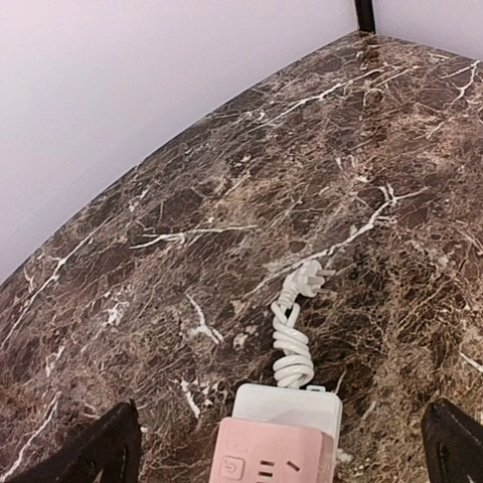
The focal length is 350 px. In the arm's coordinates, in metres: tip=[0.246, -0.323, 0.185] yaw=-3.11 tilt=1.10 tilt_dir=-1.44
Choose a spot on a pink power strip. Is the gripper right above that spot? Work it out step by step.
Pink power strip: pixel (254, 452)
Where the gripper would land: (320, 446)
Offset right in the picture ≈ -0.036 m
Offset up in the picture ≈ -0.002 m
Picture right, in the arm's axes = (cos(yaw), sin(yaw)) = (cos(-3.11), sin(-3.11)) = (-1.000, -0.032)
Picture up, in the arm's axes = (-sin(yaw), cos(yaw)) = (0.032, -1.000)
Move = offset right × picture right + offset up × picture up = -0.036 × (-1.000, -0.032) + (-0.002) × (0.032, -1.000) = (0.036, 0.003) m
New position = tip + move = (0.246, -0.323) + (0.036, 0.003) = (0.282, -0.320) m
Distance to move = √(0.036² + 0.003²) = 0.036 m
Lined up (within 0.02 m)? 0.036 ≥ 0.02, so no
